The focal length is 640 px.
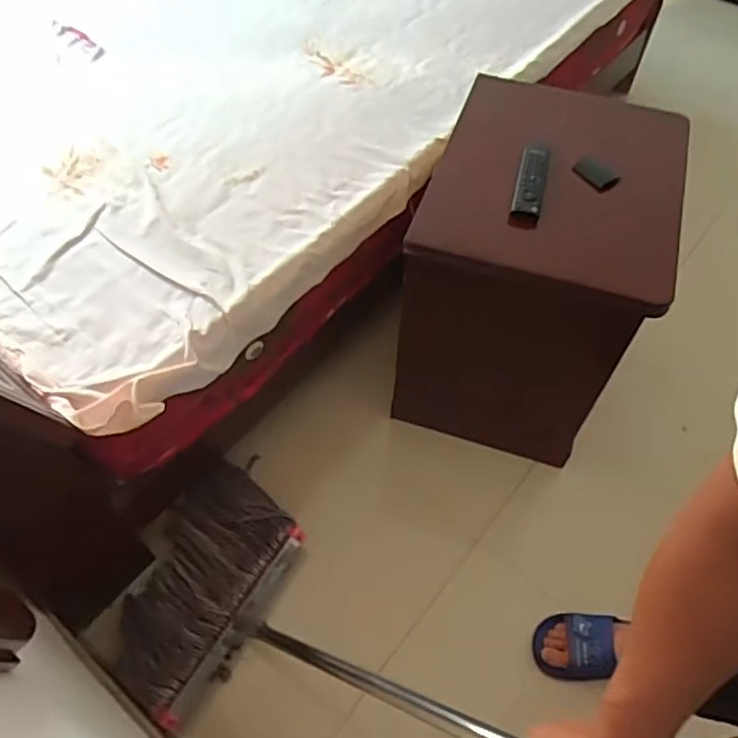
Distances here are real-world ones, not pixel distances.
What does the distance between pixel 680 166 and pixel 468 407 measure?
552 mm

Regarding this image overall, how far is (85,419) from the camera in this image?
82.5cm

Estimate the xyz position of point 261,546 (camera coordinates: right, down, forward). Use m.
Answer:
(-0.193, 0.317, 1.149)

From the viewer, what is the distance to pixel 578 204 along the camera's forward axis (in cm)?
100.8

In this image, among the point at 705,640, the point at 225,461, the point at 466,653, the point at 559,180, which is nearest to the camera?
the point at 705,640

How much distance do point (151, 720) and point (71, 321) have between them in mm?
617

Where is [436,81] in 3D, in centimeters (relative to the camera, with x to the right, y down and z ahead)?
(13.2, -56.8, 126.3)

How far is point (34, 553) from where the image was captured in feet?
3.466

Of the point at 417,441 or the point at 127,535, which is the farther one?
the point at 417,441

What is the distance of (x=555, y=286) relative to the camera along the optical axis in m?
0.886

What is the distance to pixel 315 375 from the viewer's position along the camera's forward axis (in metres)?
1.372

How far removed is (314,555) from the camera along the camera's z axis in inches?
48.23

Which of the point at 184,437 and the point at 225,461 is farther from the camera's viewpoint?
the point at 225,461

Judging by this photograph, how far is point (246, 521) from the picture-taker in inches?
46.53

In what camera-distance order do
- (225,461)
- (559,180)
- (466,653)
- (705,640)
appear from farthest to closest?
(225,461) → (466,653) → (559,180) → (705,640)

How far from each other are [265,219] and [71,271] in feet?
1.009

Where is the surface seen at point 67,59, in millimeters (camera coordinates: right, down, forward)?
(-624, -639, 1324)

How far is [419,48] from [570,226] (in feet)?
1.771

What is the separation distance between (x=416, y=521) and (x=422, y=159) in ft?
2.291

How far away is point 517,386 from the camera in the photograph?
1153 millimetres

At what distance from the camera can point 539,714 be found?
41.57 inches

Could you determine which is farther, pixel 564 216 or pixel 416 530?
pixel 416 530

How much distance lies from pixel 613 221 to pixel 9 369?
0.918 metres
